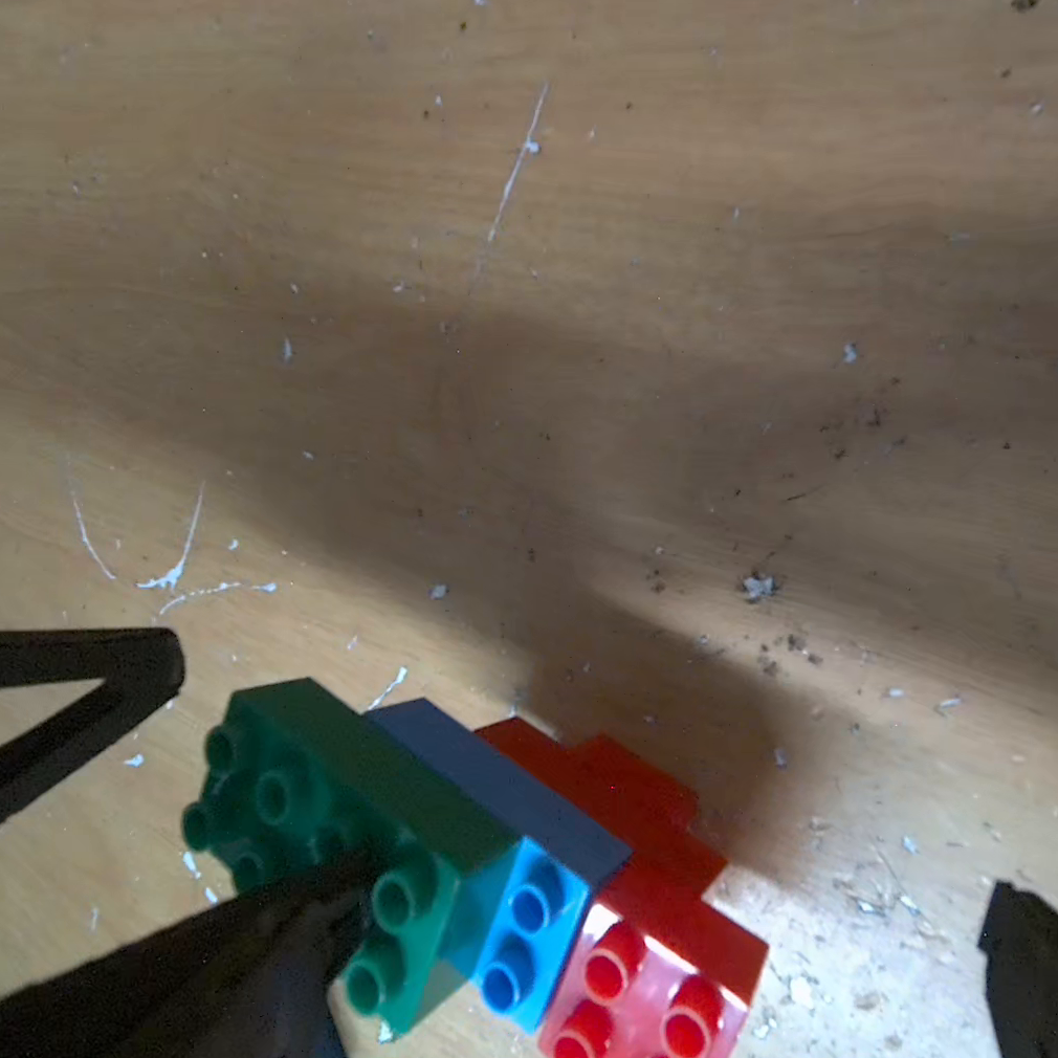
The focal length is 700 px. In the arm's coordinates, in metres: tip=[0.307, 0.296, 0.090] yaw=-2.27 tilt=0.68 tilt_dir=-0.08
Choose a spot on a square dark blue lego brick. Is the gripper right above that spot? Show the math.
Square dark blue lego brick: pixel (496, 784)
Going straight down, the gripper lands at: (780, 790)
Error right in the picture ≈ -0.041 m
Error up in the picture ≈ 0.010 m
Picture right, in the arm's axes = (cos(yaw), sin(yaw)) = (cos(-2.27), sin(-2.27)) = (-0.644, -0.765)
Picture up, in the arm's axes = (-sin(yaw), cos(yaw)) = (0.765, -0.644)
Move = error right × picture right + error up × picture up = -0.041 × (-0.644, -0.765) + 0.010 × (0.765, -0.644) = (0.034, 0.025) m
Goal = tip + move = (0.307, 0.296) + (0.034, 0.025) = (0.341, 0.321) m
Length of the move = √(0.034² + 0.025²) = 0.042 m
Lined up (within 0.02 m)? 0.042 ≥ 0.02, so no
